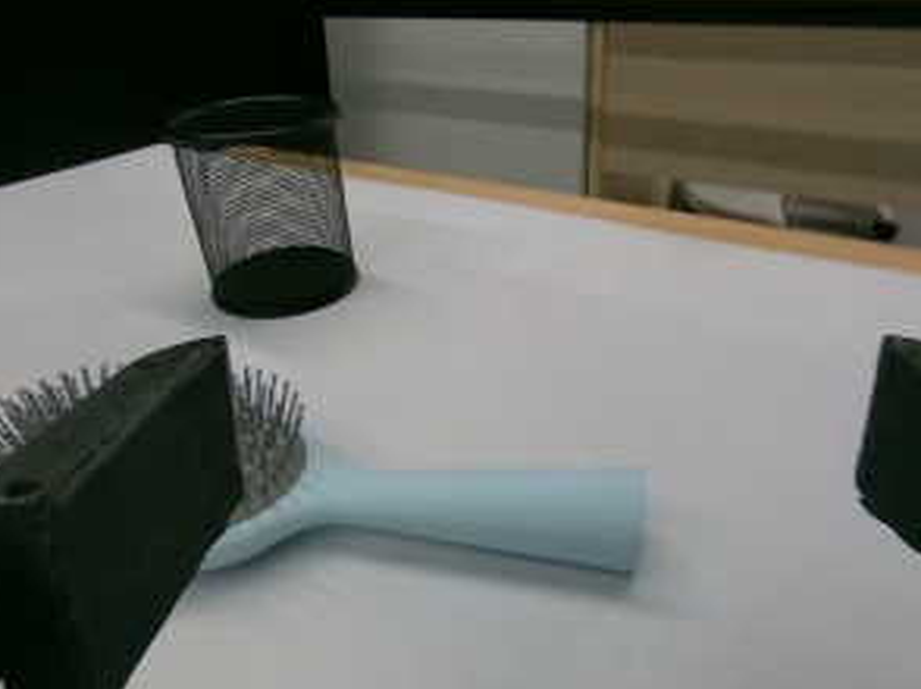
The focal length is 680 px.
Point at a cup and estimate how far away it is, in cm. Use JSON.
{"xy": [255, 142], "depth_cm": 31.7}
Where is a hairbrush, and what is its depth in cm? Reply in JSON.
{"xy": [565, 515], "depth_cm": 20.1}
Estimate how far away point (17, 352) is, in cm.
33.7
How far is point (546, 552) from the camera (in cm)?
20.5
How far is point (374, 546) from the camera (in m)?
0.220
